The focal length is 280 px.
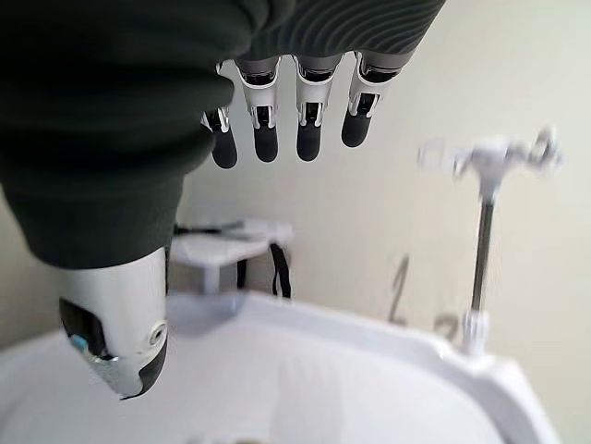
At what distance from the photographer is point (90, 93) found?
41 mm

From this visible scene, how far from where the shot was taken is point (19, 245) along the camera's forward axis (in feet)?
1.662

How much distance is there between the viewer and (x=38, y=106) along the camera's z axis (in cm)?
4.1

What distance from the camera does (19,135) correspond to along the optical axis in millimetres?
45

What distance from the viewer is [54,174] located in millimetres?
46

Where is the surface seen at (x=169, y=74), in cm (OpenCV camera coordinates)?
(-2.0, -2.4, 4.6)

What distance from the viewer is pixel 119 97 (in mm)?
43

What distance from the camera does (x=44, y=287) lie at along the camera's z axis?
55.1 cm

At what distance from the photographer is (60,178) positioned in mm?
46

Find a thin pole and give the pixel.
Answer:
(482,250)

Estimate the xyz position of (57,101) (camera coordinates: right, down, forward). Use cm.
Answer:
(-3.4, -1.7, 4.1)
